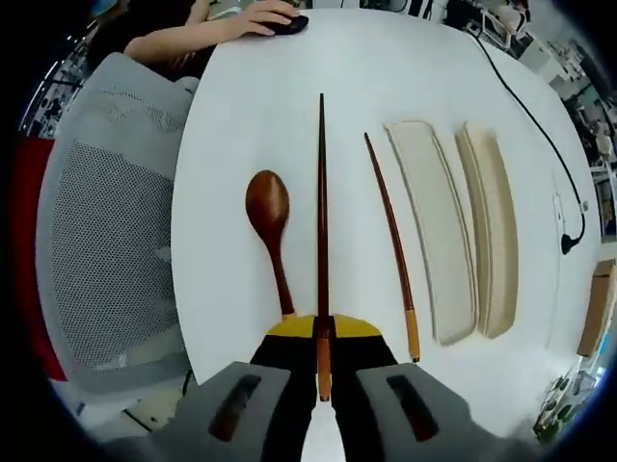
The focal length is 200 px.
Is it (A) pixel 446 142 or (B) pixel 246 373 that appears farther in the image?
(A) pixel 446 142

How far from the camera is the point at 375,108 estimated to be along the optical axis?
0.19 metres

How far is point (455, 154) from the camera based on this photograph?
0.586 ft

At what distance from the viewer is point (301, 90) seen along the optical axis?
200mm

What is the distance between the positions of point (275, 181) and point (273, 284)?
0.09 m

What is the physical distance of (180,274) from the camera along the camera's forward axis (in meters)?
0.18

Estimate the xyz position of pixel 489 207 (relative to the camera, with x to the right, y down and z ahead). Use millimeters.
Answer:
(179, -19, 156)

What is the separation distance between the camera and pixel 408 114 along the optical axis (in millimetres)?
189

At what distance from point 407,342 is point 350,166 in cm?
17.8

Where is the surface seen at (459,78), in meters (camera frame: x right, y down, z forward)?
(0.223, -0.232, 0.197)

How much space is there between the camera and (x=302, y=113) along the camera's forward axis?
0.640 feet

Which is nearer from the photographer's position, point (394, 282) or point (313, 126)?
point (394, 282)

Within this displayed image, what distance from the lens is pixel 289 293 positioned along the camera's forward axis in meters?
0.17

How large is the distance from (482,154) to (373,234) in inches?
6.38

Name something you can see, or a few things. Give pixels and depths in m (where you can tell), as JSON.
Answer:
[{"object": "wooden spoon", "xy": [269, 214], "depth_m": 0.170}, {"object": "dark wooden chopstick", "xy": [321, 212], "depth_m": 0.176}, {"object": "grey mesh chair", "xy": [106, 221]}, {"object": "cutlery case", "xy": [434, 231], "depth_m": 0.170}, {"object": "mouse", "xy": [293, 25]}, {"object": "white table", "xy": [251, 107], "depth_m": 0.201}]

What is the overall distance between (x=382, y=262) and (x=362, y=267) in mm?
18

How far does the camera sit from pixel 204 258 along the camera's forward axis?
0.18 metres
